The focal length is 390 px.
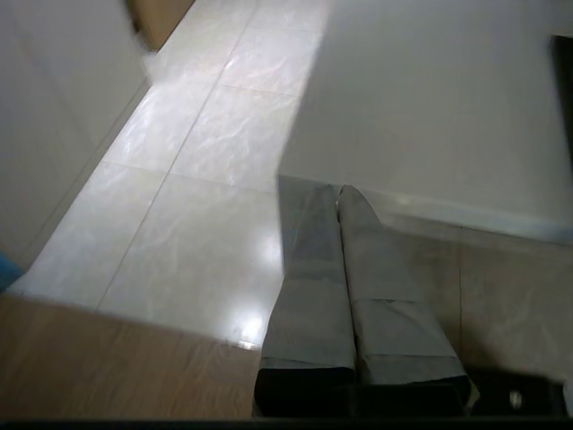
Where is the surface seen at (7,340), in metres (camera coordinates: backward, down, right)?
(-1.113, 0.355, -0.789)

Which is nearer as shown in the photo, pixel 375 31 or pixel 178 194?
pixel 375 31

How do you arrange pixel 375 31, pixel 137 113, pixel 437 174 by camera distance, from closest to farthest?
pixel 437 174 < pixel 375 31 < pixel 137 113

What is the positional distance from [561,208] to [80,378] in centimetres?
116.3

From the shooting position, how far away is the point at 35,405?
1025mm

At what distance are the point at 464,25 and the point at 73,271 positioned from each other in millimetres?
1225

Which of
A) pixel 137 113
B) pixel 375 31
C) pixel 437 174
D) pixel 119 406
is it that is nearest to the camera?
pixel 437 174

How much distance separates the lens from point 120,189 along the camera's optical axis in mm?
1373

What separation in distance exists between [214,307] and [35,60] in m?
0.885

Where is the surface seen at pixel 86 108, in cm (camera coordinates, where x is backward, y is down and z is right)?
(-136.3, -36.6, -68.8)

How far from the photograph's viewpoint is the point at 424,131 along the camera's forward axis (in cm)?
52.8

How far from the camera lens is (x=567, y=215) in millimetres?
453

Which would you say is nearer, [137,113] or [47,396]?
[47,396]

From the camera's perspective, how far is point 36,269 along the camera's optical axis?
1.220m

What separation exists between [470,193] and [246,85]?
4.382 feet

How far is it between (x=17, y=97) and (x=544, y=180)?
1288mm

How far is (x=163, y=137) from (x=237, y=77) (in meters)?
0.421

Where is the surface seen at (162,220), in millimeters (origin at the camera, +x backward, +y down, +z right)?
(-1302, 17, -412)

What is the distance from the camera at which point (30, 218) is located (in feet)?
3.985

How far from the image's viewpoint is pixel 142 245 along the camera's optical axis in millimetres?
1252

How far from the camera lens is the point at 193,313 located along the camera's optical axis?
3.724ft

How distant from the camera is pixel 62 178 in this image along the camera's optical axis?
1.303 meters
